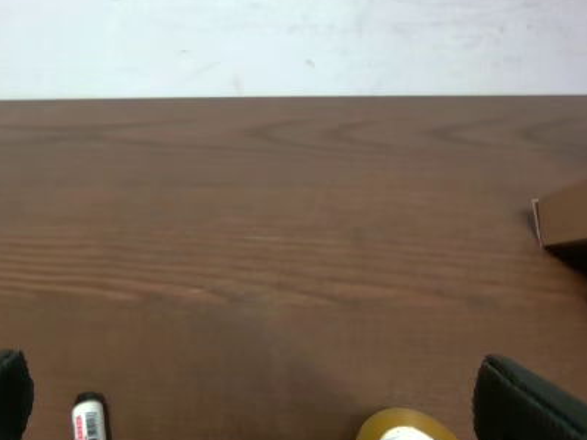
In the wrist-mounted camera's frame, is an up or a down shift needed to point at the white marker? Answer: down
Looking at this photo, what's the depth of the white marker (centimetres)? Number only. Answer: 25.0
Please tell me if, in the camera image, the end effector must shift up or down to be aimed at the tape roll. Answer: down
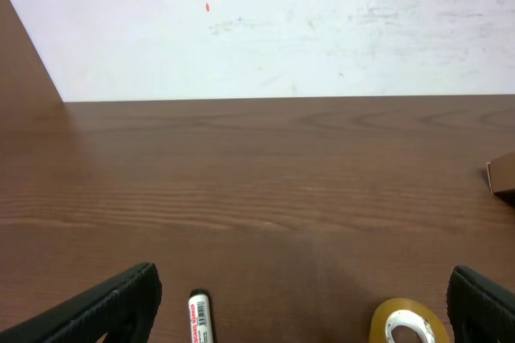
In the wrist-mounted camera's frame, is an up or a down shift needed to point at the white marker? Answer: down
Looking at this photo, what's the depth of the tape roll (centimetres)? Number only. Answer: 23.1
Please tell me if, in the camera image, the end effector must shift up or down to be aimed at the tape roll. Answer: down
